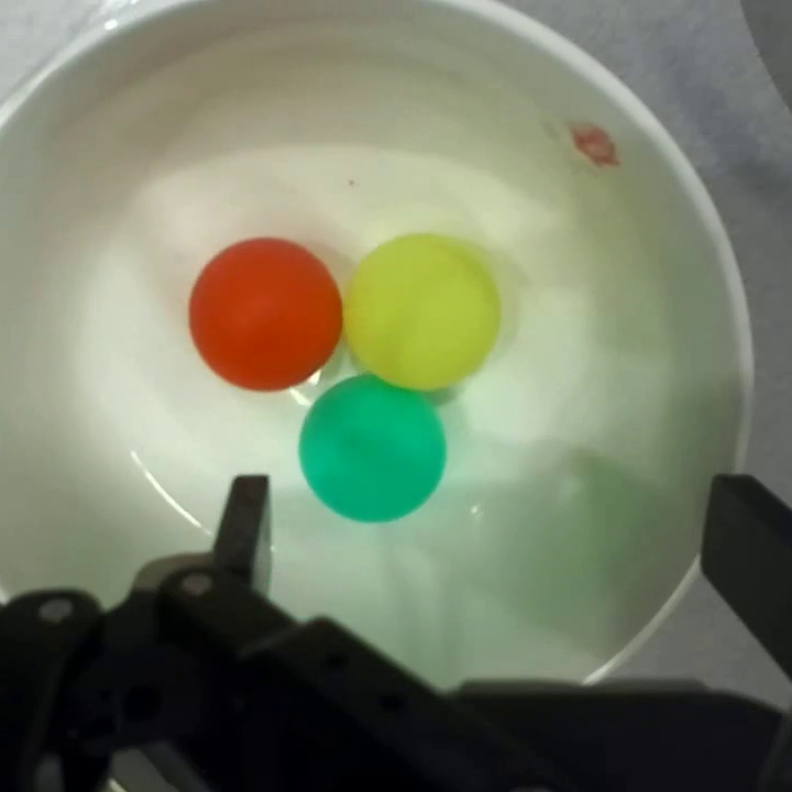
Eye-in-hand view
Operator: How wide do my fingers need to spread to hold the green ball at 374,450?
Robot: Around 1.6 inches, I'd say.
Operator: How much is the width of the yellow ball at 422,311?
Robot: Approximately 1.6 inches.
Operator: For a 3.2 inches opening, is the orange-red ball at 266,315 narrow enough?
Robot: Yes
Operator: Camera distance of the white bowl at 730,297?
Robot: Roughly 6.1 inches from the viewpoint.
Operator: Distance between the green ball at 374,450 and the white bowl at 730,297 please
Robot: The distance is about 3.7 inches.
